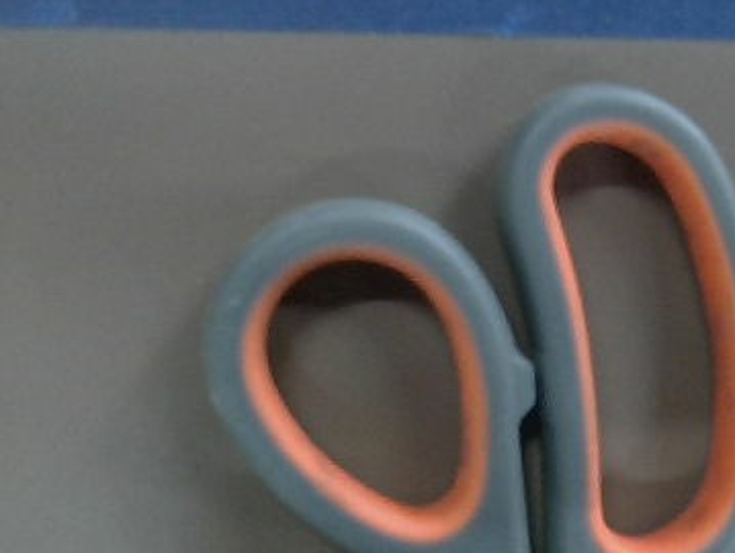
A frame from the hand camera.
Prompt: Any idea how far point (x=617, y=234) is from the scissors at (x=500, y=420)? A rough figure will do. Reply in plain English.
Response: Point (x=617, y=234) and the scissors at (x=500, y=420) sit about 0.03 m from each other.

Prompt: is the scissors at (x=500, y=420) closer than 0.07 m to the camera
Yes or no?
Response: No

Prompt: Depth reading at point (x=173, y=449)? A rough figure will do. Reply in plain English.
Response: Point (x=173, y=449) lies at roughly 0.14 m from the camera.

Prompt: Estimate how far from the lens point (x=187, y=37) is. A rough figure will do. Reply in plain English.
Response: From where the picture was taken, point (x=187, y=37) is about 0.14 m away.

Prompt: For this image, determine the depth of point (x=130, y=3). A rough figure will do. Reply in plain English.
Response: The distance from the camera to point (x=130, y=3) comes out to 0.14 m.

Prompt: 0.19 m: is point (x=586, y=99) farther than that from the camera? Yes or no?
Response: No

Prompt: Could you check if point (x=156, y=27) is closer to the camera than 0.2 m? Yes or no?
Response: Yes

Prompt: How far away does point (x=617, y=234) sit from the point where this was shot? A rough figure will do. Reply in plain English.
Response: Along the camera's viewing axis, point (x=617, y=234) is 0.14 m out.

